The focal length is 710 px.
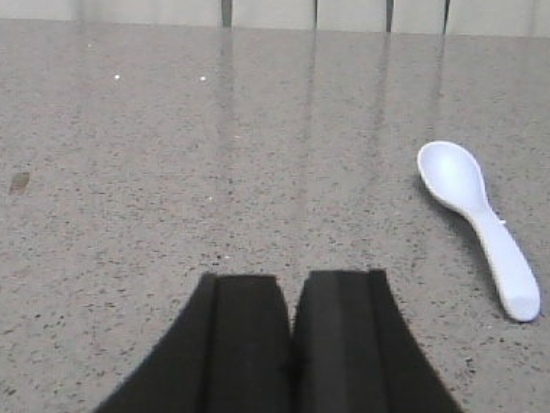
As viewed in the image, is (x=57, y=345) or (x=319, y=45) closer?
(x=57, y=345)

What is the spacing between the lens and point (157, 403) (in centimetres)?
7.8

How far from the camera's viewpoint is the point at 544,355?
0.30 meters

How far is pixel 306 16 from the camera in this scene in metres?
0.77

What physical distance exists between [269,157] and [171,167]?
2.56 inches

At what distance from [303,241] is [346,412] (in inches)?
11.68

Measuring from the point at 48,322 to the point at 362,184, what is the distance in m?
0.20

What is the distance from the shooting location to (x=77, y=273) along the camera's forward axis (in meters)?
0.35

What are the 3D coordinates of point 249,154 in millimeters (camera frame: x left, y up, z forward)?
(17, 35, 476)

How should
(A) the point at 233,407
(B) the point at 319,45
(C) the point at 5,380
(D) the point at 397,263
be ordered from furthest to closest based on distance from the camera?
(B) the point at 319,45
(D) the point at 397,263
(C) the point at 5,380
(A) the point at 233,407

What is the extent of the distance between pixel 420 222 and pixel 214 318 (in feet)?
1.02

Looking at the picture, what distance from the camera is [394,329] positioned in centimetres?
9.5

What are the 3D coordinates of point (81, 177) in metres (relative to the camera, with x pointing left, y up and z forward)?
(0.118, 0.018, 0.441)

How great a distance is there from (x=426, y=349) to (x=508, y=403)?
0.04 metres

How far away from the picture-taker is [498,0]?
750 mm

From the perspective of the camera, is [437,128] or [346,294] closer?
[346,294]

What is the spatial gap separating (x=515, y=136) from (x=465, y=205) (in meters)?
0.15

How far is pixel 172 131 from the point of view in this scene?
51.1 centimetres

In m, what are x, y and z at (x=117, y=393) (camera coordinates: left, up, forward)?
(0.017, -0.020, 0.082)

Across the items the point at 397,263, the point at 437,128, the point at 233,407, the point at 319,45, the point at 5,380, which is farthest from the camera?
the point at 319,45

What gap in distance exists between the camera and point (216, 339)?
3.73 inches

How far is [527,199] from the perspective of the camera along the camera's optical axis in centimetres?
42.4

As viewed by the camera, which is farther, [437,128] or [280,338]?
[437,128]
